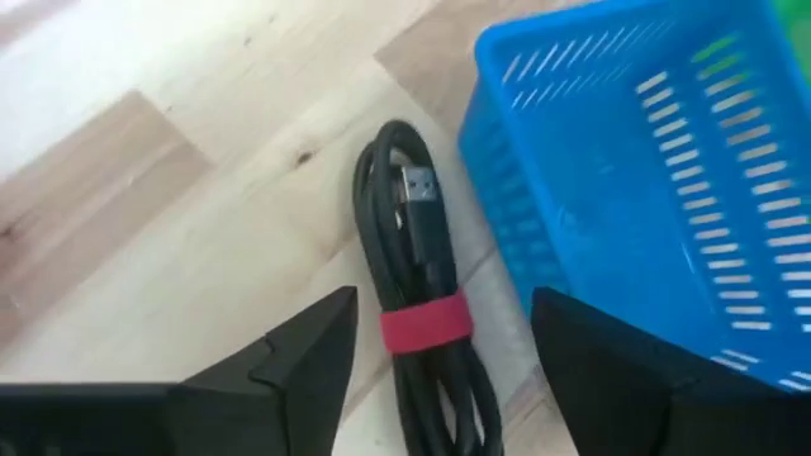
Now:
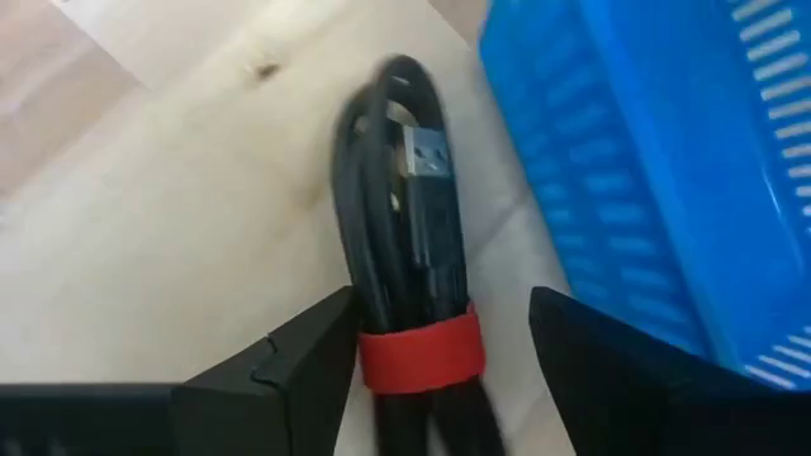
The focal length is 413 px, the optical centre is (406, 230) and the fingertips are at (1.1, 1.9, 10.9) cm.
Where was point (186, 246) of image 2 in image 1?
[240, 284]
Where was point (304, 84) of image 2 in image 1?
[331, 166]
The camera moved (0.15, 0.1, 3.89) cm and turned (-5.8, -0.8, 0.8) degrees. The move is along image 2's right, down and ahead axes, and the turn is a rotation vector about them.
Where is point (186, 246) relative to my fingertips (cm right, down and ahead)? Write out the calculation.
Match in image 1: (240, 284)
Lens distortion: small
Corrected for the turn = (240, 284) rotated by (5.8, 0.8, -0.8) degrees = (248, 244)
Disparity in x = 248 - 186 = 62 px
Pixels from centre = 248 - 406 = -158 px
Depth = (focal length * move right - pixels from centre * move ahead) / disparity = (413 * 0.15 - (-158) * 3.89) / 62 = (61.95 - (-614.62)) / 62 = 676.57 / 62 = 10.9 cm
Right of the camera = (x - centre x) * depth / focal length = (186 - 406) * 10.9 / 413 = -5.8 cm
Down from the camera = (y - centre y) * depth / focal length = (246 - 230) * 10.9 / 413 = 0.4 cm
From the fingertips = (right, down, depth) - fingertips = (-5.8, 0.4, 10.9) - (1.1, 1.9, 10.9) = (-6.9, -1.5, 0.0) cm
Between the fingers? no
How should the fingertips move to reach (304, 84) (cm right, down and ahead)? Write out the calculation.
Match in image 1: (331, 166)
Lens distortion: small
Corrected for the turn = (331, 166) rotated by (5.8, 0.8, -0.8) degrees = (334, 124)
Disparity in y = 124 - 84 = 40 px
Pixels from centre = 124 - 230 = -106 px
Depth = (focal length * move down - pixels from centre * move ahead) / disparity = (413 * 0.1 - (-106) * 3.89) / 40 = (41.3 - (-412.34)) / 40 = 453.64 / 40 = 11.3 cm
Right of the camera = (x - centre x) * depth / focal length = (304 - 406) * 11.3 / 413 = -2.8 cm
Down from the camera = (y - centre y) * depth / focal length = (84 - 230) * 11.3 / 413 = -4.0 cm
From the fingertips = (right, down, depth) - fingertips = (-2.8, -4.0, 11.3) - (1.1, 1.9, 10.9) = (-3.9, -5.9, 0.4) cm
Between the fingers? no
